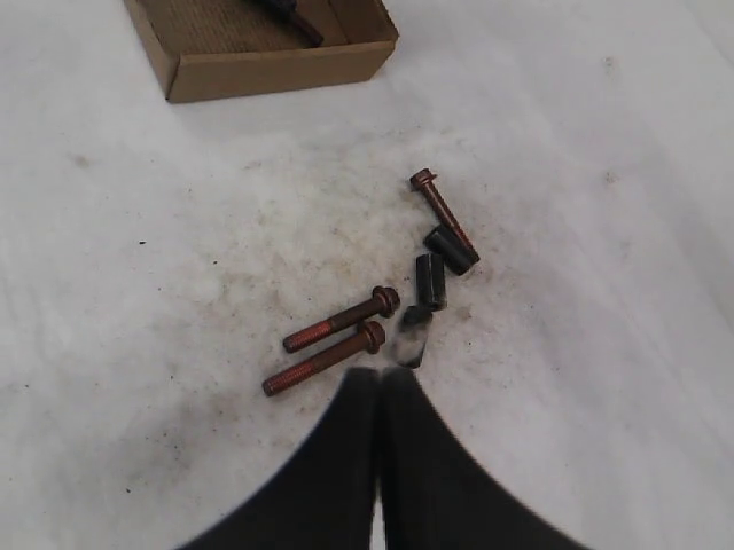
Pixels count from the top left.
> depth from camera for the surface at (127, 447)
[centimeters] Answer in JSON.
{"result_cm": 26.0}
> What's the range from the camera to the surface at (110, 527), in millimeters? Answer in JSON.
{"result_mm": 245}
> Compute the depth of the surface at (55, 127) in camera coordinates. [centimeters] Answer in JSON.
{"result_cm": 30.3}
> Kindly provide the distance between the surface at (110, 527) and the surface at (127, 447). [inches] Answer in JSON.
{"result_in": 1.3}
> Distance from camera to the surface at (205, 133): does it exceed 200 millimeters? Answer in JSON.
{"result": true}
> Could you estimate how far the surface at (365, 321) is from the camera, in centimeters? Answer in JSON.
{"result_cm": 33.4}
